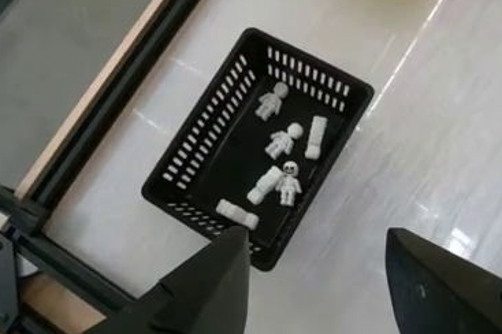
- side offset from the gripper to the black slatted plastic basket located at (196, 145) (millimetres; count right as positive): -77
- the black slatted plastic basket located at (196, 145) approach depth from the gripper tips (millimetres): 241
